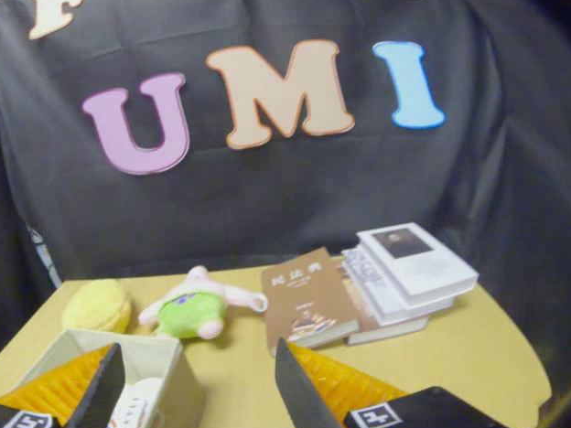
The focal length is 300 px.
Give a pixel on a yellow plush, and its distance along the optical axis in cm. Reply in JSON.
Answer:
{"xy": [98, 306], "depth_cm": 49.5}

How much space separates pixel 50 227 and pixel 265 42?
0.949 m

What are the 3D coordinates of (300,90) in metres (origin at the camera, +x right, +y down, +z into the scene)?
(0.062, -0.384, 0.768)

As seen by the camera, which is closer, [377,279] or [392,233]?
[377,279]

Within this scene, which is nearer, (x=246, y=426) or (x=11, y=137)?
(x=246, y=426)

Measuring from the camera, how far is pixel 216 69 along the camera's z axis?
2.367 ft

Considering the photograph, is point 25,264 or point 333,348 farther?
point 25,264

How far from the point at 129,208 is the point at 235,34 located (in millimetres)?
679

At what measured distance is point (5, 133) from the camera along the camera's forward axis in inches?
24.60

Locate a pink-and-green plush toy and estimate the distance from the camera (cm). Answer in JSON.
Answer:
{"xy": [194, 309], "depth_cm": 48.3}

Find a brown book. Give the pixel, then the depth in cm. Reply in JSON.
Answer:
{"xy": [308, 300], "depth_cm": 55.8}

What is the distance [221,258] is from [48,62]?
952 mm

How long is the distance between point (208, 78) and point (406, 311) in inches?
30.93

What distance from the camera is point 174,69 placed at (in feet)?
2.326

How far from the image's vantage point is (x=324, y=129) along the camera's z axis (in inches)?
31.91

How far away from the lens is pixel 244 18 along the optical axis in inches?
26.65

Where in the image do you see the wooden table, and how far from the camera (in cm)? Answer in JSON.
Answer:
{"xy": [432, 368], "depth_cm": 41.0}

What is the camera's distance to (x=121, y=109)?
72.3 centimetres

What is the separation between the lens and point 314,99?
778mm

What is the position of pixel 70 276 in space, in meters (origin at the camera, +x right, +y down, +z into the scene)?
(-0.745, 0.253, 0.841)

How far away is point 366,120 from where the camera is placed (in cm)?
80.9
